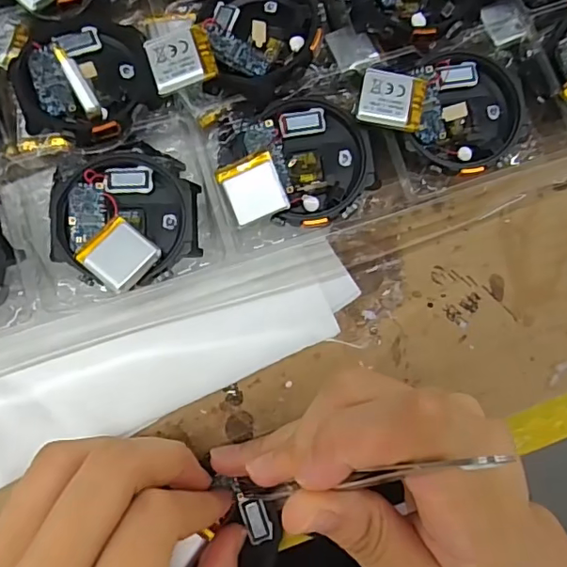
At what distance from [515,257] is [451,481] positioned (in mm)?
131

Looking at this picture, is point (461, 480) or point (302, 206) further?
point (302, 206)

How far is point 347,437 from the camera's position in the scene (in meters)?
0.137

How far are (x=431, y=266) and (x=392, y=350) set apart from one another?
1.62 inches

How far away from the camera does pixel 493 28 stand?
22.6 cm

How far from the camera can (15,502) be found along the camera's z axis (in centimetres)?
16.2

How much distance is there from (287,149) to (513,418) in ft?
0.479

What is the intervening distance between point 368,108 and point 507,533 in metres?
0.144

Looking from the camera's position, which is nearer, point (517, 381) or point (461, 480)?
point (461, 480)

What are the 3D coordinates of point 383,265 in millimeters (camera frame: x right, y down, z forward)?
(44, -8, 232)

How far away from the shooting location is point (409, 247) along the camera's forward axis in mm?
234

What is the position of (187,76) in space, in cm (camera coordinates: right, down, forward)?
(-3.5, -7.5, 19.2)

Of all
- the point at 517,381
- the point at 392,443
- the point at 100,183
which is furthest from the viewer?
the point at 517,381

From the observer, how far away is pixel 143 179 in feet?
0.650

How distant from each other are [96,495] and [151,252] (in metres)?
0.079

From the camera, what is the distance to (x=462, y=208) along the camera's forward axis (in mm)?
238

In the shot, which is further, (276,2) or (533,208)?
(533,208)

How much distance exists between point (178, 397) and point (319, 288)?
74mm

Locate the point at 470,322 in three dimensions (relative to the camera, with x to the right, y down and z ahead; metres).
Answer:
(0.081, 0.017, 0.230)

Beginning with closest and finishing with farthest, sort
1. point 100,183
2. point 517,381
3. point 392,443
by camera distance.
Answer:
point 392,443, point 100,183, point 517,381

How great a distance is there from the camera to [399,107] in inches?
7.63

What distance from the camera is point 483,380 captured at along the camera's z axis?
224mm

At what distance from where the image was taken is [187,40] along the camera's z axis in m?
0.194
